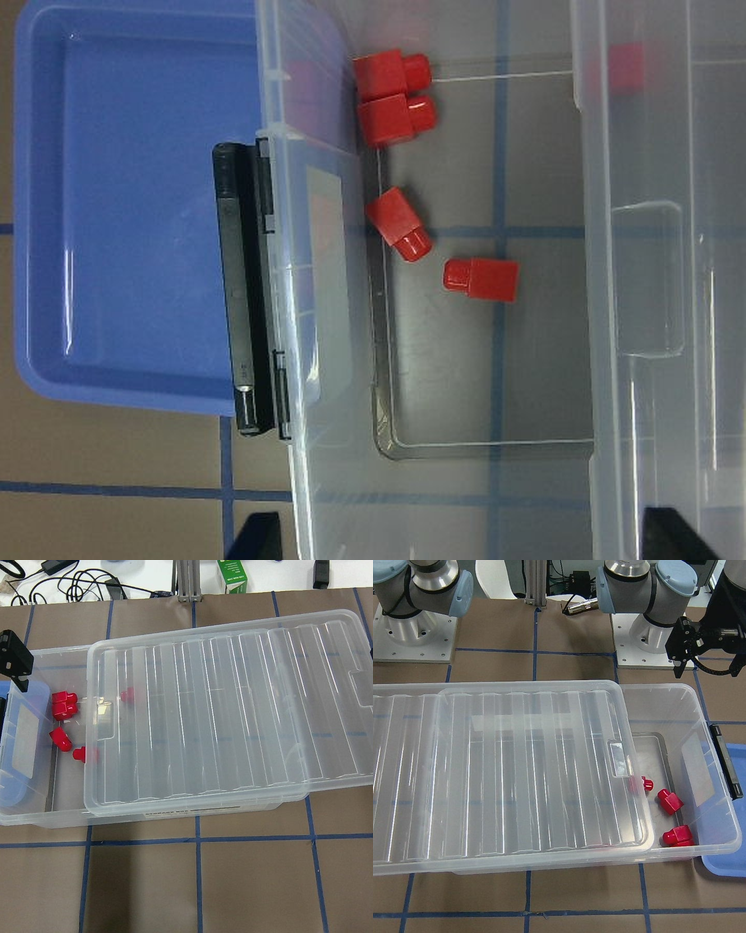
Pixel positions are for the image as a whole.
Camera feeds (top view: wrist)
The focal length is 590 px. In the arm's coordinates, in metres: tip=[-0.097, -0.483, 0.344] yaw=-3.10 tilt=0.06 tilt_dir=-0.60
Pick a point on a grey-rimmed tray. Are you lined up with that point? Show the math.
Grey-rimmed tray: pixel (486, 441)
Spot straight below the gripper: (448, 344)
Error right in the picture ≈ 0.030 m
Error up in the picture ≈ -0.085 m
Picture right, in the arm's axes = (cos(yaw), sin(yaw)) = (cos(-3.10), sin(-3.10)) = (-0.999, -0.042)
Picture up, in the arm's axes = (-sin(yaw), cos(yaw)) = (0.042, -0.999)
Move = error right × picture right + error up × picture up = 0.030 × (-0.999, -0.042) + (-0.085) × (0.042, -0.999) = (-0.034, 0.084) m
Target = tip + move = (-0.097, -0.483) + (-0.034, 0.084) = (-0.131, -0.399) m
Distance to move = √((-0.034)² + 0.084²) = 0.091 m
Lined up (within 0.02 m)? 0.091 ≥ 0.02, so no
